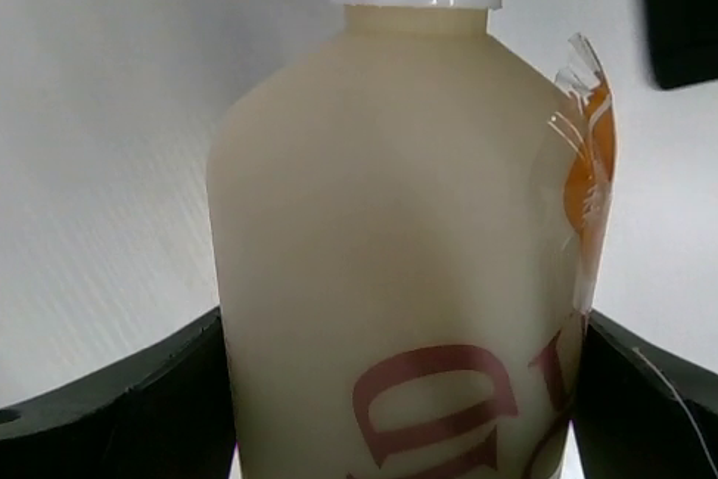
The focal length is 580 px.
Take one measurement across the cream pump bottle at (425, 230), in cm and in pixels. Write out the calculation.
Physical size ≈ 5.8 cm
Edge pixels: (216, 255), (562, 215)
Size in the image = √((562 - 216)² + (255 - 215)²) = 348 px
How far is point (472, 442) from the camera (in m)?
0.097
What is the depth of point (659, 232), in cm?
23.9
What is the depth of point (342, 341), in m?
0.090
